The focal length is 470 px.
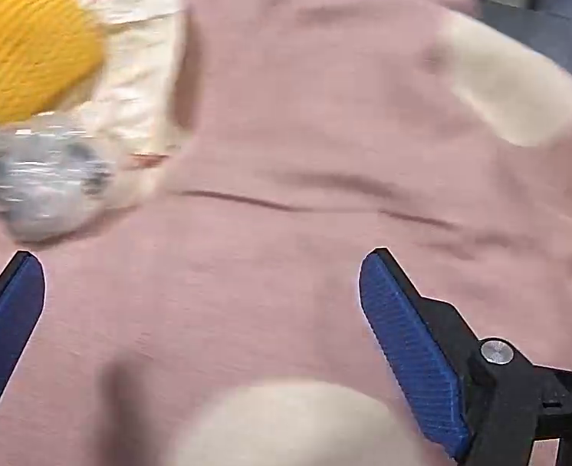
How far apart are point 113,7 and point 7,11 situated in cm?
7.2

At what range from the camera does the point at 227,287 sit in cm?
14.7

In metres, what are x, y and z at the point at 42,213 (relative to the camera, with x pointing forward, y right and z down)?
(0.180, -0.101, -0.005)

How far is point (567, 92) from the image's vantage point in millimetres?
171

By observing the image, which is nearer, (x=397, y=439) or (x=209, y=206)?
(x=397, y=439)

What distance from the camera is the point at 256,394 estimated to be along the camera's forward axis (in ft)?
0.40

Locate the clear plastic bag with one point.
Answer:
(57,183)

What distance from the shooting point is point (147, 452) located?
11.7 centimetres

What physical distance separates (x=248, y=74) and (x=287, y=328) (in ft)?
0.49

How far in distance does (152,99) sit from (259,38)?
67mm

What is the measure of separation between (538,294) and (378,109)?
9.0 cm

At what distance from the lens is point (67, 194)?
0.18m

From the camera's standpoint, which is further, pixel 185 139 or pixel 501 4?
pixel 501 4

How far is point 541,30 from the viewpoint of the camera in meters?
1.14

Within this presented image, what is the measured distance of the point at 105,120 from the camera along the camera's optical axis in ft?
0.79

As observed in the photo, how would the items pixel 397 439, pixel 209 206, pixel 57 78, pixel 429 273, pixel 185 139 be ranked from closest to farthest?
pixel 397 439 → pixel 429 273 → pixel 209 206 → pixel 185 139 → pixel 57 78

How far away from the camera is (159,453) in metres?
0.12

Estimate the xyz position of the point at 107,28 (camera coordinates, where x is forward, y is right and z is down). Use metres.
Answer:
(0.270, -0.115, -0.132)
